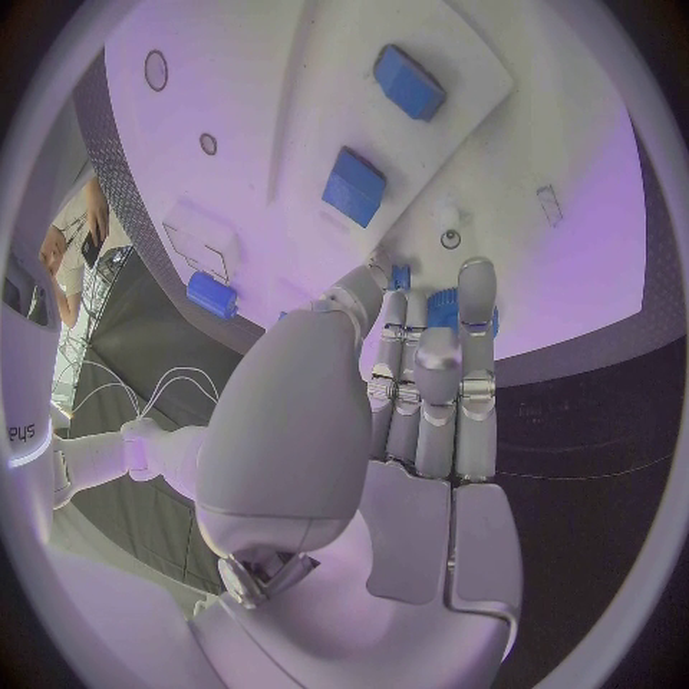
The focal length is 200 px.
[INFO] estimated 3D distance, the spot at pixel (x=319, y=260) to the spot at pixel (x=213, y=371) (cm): 102.4
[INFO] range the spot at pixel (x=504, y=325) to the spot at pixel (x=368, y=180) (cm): 13.2
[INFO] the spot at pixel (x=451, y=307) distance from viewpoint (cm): 11.0
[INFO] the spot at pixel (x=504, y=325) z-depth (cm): 12.2
